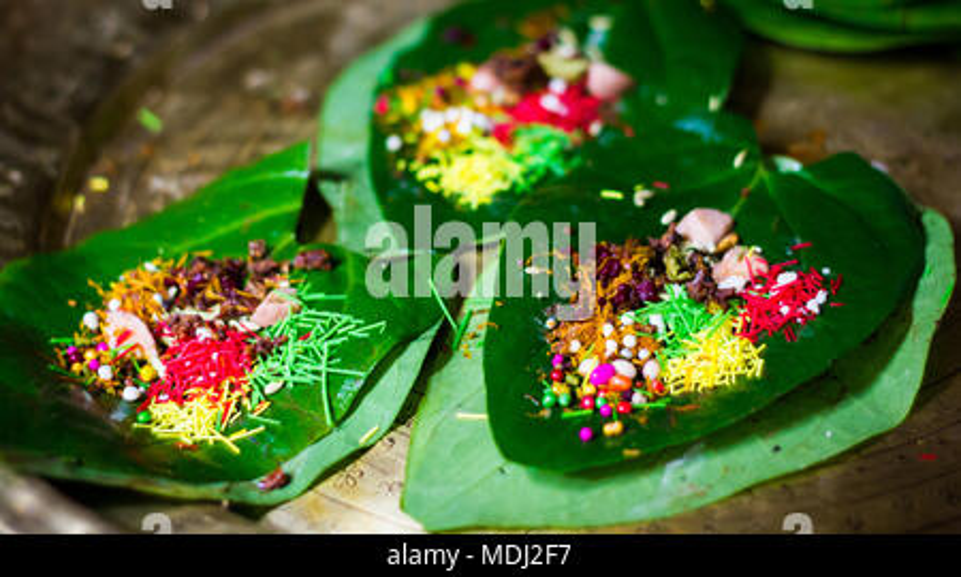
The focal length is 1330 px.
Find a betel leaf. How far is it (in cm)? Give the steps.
Pixel: (680, 471)
Edges: (402, 501), (923, 360)
Size in the image = √((923 - 402)² + (501 - 360)²) = 540 px
Actual size ≈ 12.0 cm
Distance = focal length · actual size / size in the image = 1330 · 12.0 / 540 = 29.6 cm
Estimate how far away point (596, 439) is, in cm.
29.0
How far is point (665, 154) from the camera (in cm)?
34.5
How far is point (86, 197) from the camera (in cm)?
37.2
